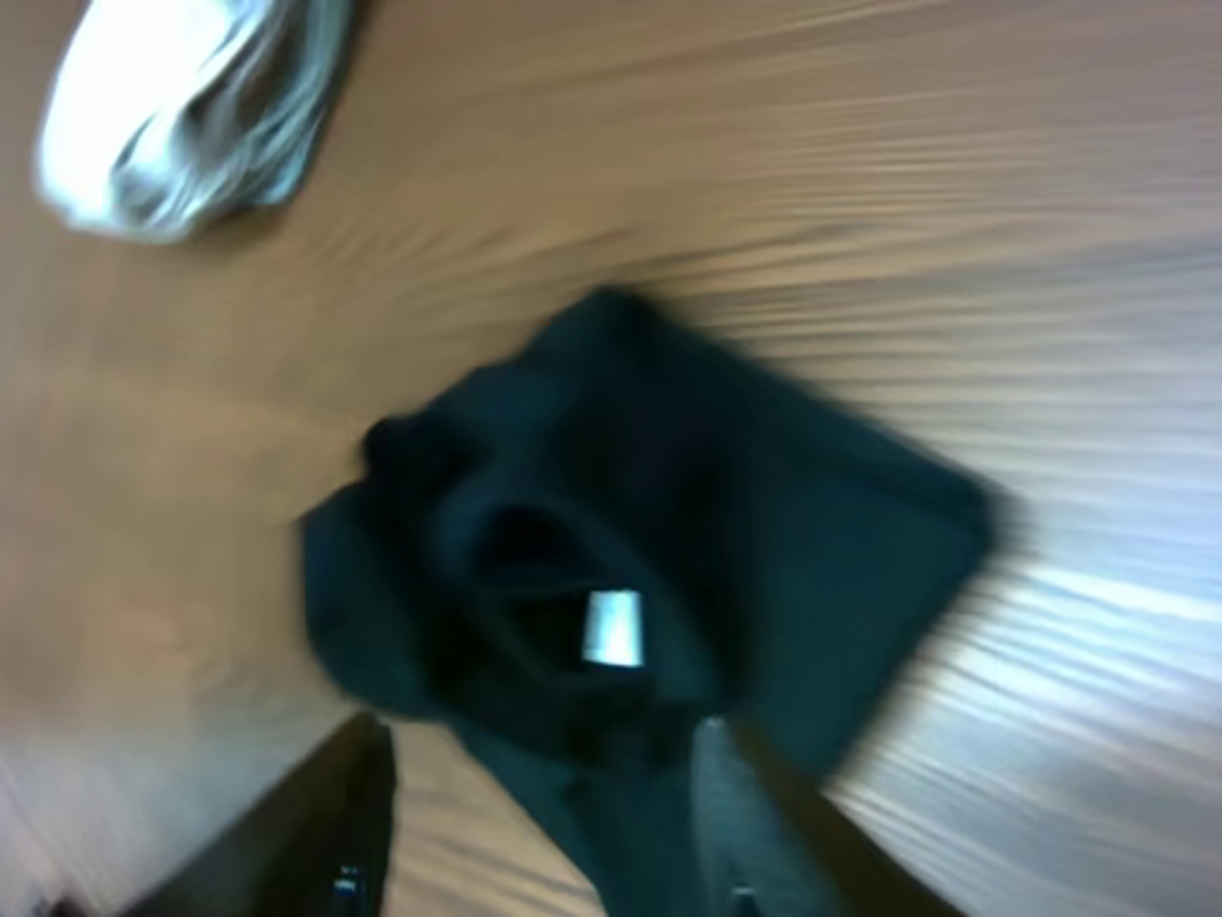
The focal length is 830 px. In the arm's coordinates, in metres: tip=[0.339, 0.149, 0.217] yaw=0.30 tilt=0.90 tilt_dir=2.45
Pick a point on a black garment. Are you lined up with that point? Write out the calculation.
Black garment: pixel (619, 462)
Spot straight below the gripper: (934, 723)
Offset right in the image: about -0.092 m
Offset up in the image: about 0.094 m
Image right, in the arm's axes = (cos(yaw), sin(yaw)) = (cos(0.30), sin(0.30)) = (0.955, 0.296)
Image up, in the arm's axes = (-sin(yaw), cos(yaw)) = (-0.296, 0.955)
Move = offset right * image right + offset up * image up = -0.092 * (0.955, 0.296) + 0.094 * (-0.296, 0.955) = (-0.116, 0.063) m
New position = tip + move = (0.339, 0.149) + (-0.116, 0.063) = (0.223, 0.212) m
Length of the move = sqrt((-0.116)^2 + 0.063^2) = 0.132 m
Lined up (within 0.02 m)? 0.132 >= 0.02, so no
